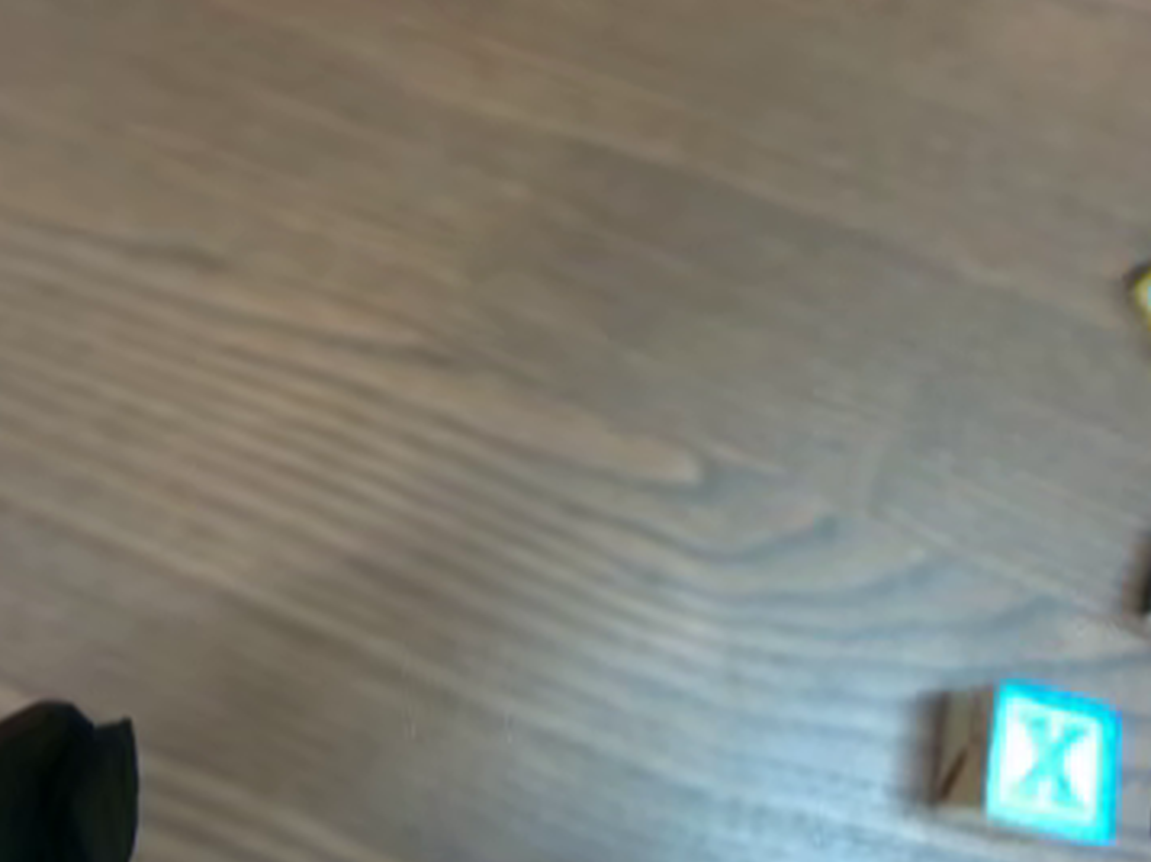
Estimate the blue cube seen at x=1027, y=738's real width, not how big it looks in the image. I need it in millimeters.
39 mm
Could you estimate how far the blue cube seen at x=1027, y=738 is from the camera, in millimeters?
238 mm
